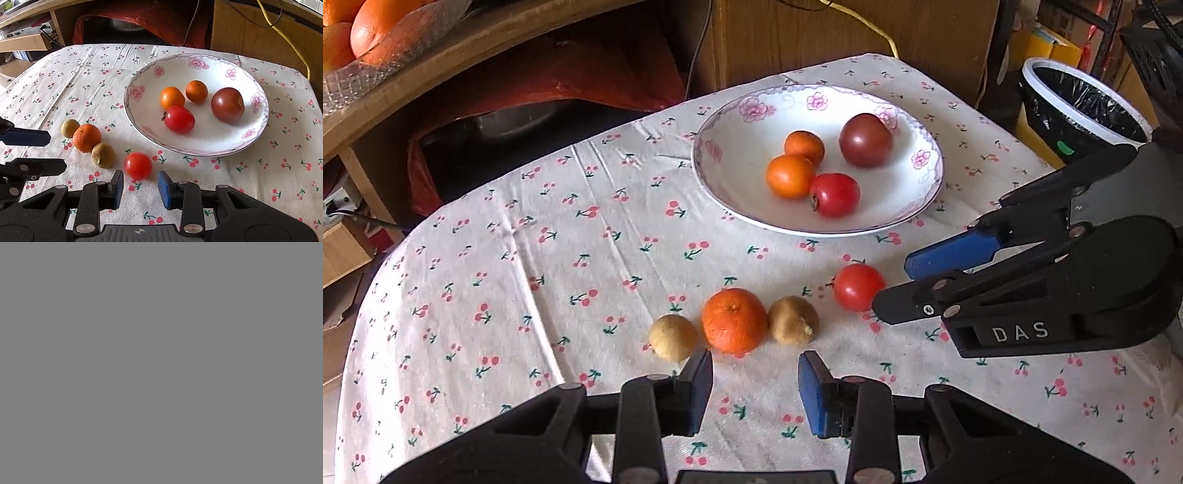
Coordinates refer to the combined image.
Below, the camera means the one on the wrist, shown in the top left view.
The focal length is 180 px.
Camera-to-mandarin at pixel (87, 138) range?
20.2 cm

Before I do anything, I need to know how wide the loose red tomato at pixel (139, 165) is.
2.9 cm

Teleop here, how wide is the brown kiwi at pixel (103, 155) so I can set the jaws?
2.8 cm

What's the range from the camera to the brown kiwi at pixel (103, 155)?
19.4 cm

